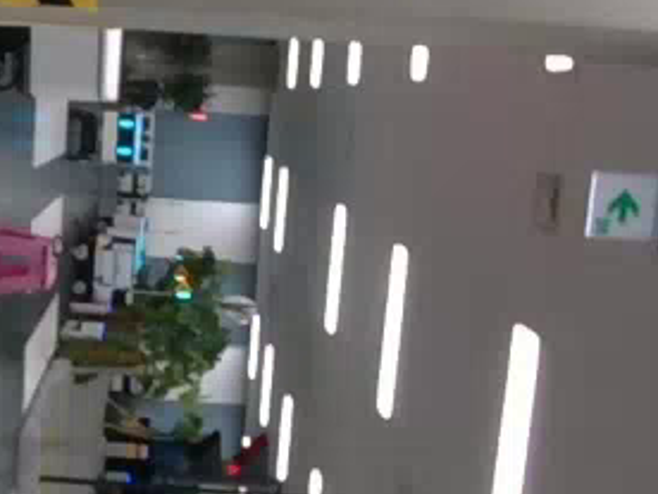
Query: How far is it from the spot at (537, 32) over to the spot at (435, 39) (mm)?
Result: 346 millimetres
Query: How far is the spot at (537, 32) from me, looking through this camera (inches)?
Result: 94.2 inches
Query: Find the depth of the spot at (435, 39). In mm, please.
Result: 2659 millimetres
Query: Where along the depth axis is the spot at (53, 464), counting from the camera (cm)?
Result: 747.5 centimetres
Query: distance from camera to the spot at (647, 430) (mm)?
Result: 3492 millimetres
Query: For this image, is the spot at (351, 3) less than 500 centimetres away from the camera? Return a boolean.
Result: True
